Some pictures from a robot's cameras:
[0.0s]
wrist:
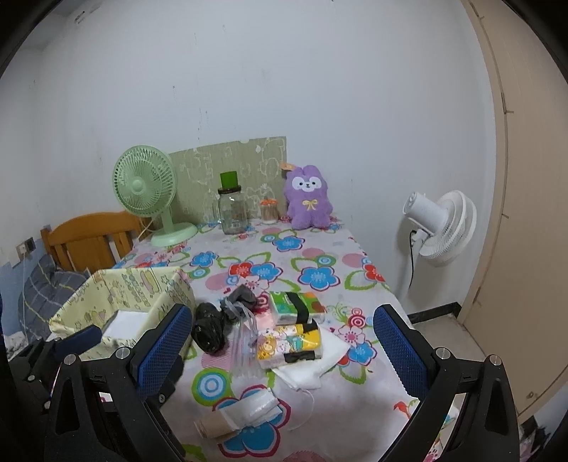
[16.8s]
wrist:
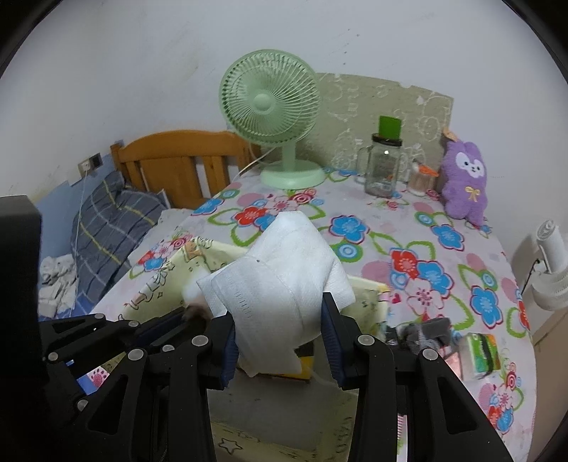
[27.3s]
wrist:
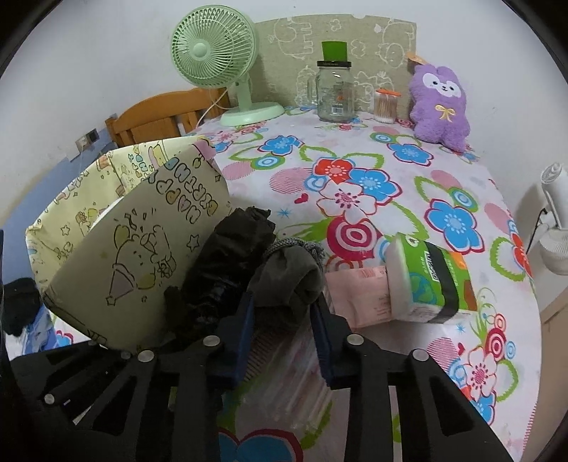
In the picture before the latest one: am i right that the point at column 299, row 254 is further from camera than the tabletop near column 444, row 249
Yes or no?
no
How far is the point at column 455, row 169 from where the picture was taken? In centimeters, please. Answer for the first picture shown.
70 centimetres
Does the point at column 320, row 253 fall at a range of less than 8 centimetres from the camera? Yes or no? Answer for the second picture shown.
no
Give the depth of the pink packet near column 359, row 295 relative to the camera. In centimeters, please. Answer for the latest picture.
13 centimetres
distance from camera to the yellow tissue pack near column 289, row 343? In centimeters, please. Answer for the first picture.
22 centimetres
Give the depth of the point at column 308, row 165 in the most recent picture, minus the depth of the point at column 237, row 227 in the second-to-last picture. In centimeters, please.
-12 centimetres
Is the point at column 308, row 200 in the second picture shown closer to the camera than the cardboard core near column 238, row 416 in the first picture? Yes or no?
no
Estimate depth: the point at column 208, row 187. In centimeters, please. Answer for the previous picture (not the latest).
85 centimetres
